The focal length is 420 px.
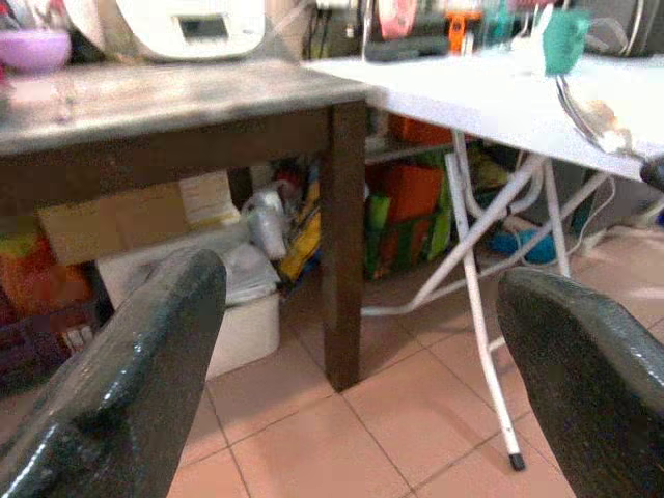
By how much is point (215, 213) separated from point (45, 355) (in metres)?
0.559

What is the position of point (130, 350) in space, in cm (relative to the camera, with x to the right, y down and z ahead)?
(-3.0, 1.5, 6.2)

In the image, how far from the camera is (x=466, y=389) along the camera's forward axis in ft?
3.400

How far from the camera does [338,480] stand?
0.861 meters

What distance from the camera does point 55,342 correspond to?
42.14 inches

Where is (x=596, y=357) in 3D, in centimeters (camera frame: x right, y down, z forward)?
(4.3, 1.8, 6.8)

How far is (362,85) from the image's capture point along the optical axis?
0.649 m

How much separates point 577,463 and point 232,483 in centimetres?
93.5

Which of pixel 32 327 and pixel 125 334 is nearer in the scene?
pixel 125 334

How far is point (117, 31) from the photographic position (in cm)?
98.2

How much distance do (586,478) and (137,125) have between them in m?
0.550

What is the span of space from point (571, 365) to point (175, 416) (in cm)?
7.0

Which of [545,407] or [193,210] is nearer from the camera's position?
[545,407]

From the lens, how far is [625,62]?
2.719 feet

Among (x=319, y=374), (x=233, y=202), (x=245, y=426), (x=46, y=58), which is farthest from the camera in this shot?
(x=233, y=202)

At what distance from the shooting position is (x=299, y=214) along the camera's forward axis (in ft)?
3.757

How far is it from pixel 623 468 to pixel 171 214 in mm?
1107

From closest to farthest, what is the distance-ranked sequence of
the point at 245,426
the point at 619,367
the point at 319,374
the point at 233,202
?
the point at 619,367 < the point at 245,426 < the point at 319,374 < the point at 233,202

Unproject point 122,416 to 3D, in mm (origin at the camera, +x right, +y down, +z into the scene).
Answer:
(-29, 23, 57)

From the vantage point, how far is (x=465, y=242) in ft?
2.878

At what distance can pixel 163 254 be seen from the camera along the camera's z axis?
106.9 centimetres

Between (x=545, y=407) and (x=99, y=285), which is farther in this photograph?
(x=99, y=285)
